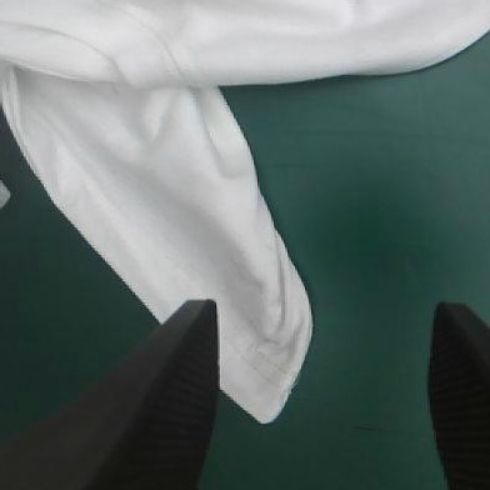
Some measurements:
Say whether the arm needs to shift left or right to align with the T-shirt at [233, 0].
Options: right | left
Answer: left
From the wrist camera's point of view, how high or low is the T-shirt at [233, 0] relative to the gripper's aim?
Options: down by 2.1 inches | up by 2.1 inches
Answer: up by 2.1 inches
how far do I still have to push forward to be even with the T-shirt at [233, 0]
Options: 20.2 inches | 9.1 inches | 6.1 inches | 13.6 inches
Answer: 6.1 inches
